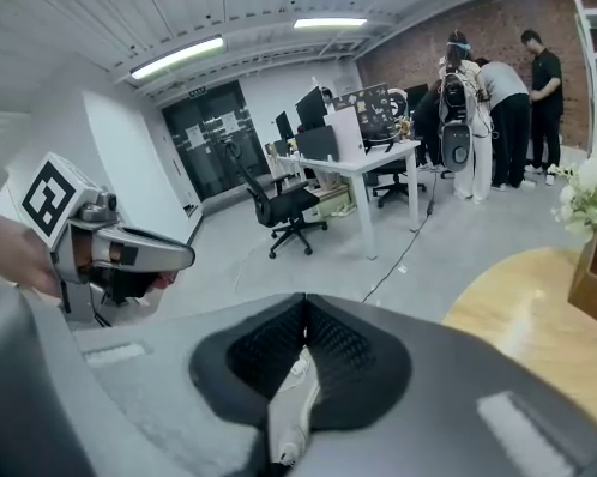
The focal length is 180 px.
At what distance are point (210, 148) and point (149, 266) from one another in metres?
4.458

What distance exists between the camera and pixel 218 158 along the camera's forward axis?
377.9cm

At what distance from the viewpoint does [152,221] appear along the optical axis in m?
1.954

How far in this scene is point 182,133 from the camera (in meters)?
3.272

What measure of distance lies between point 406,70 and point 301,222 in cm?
374.7

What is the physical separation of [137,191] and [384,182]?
332.3 cm

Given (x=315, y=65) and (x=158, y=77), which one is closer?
(x=158, y=77)

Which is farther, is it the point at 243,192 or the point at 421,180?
the point at 243,192

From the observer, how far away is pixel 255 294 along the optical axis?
1.462 m

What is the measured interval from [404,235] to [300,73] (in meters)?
4.266

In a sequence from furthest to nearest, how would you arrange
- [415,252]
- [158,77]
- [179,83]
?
[179,83]
[158,77]
[415,252]

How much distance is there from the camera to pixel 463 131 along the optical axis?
97.9 cm

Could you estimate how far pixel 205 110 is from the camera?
3171 mm

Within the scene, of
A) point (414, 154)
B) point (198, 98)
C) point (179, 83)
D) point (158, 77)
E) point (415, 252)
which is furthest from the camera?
point (198, 98)

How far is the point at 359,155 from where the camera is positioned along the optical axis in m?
0.969

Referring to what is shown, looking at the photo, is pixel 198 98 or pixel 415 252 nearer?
pixel 415 252

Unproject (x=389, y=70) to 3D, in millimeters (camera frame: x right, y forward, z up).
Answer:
(1984, 2599, 3566)

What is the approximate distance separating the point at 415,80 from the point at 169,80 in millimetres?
4600

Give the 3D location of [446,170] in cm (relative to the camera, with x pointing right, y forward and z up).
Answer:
(203.8, 192.2, 85.1)

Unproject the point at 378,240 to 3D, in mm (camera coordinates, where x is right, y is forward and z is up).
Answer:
(695, 1511, -30)

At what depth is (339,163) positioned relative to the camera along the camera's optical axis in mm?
1086

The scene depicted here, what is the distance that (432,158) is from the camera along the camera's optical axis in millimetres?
2124

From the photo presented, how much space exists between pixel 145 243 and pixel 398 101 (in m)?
2.291
